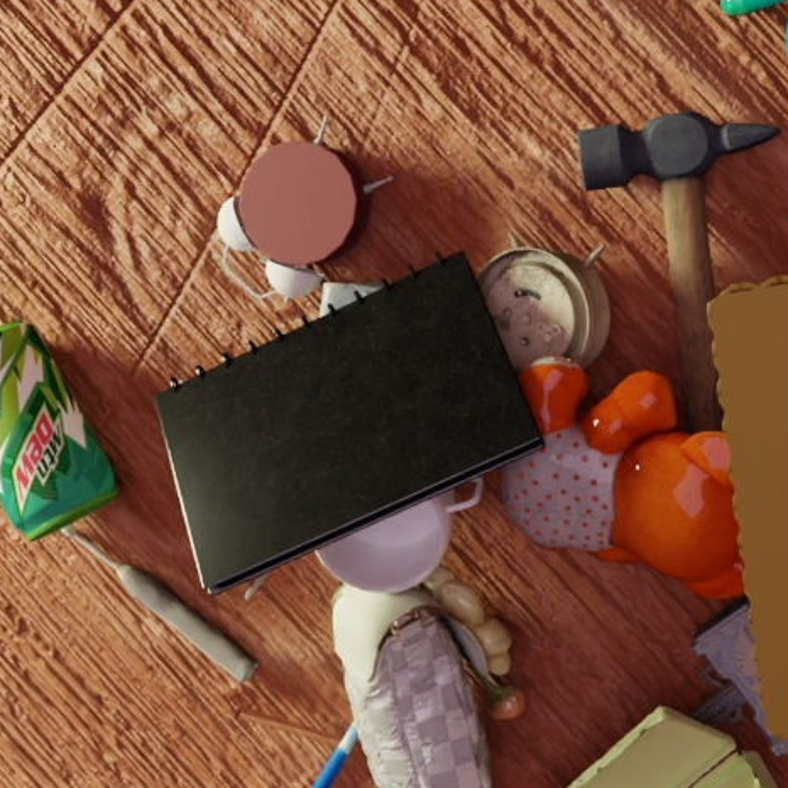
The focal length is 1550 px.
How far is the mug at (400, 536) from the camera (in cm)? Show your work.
Edges: (319, 561), (483, 486)
Actual span ≈ 12.0 cm
Apparent span = √((483 − 319)² + (561 − 486)²) = 180 px
Depth = focal length × actual span / apparent span = 1550 × 12.0 / 180 = 103.3 cm
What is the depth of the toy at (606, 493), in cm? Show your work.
Edges: (498, 478), (731, 478)
Actual span ≈ 14.9 cm
Apparent span = 731 − 498 = 233 px
Depth = focal length × actual span / apparent span = 1550 × 14.9 / 233 = 99.1 cm
